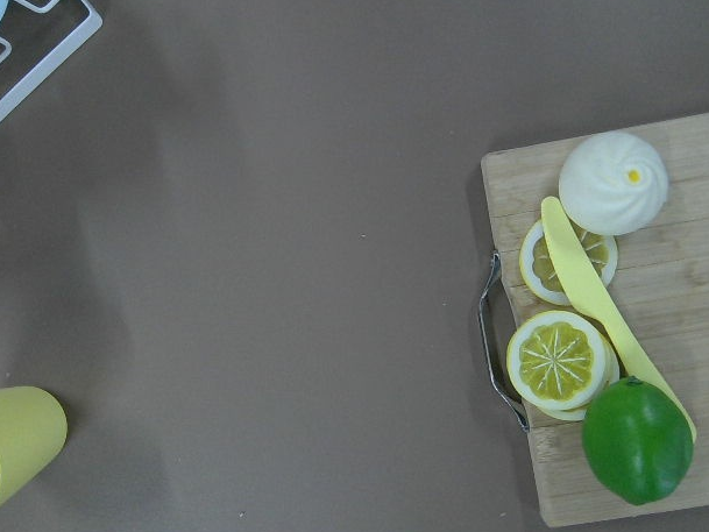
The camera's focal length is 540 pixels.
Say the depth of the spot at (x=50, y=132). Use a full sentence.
The distance from the camera to the spot at (x=50, y=132) comes out to 369 millimetres.
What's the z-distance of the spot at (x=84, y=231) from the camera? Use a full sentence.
The camera sees the spot at (x=84, y=231) at a depth of 368 millimetres.
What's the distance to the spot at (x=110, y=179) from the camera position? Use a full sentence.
In camera coordinates, the spot at (x=110, y=179) has a depth of 367 millimetres.
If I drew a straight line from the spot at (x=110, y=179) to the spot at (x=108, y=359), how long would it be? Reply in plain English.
Straight-line distance, the spot at (x=110, y=179) to the spot at (x=108, y=359): 122 millimetres.
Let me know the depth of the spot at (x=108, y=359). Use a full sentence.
The estimated depth of the spot at (x=108, y=359) from the camera is 367 millimetres.
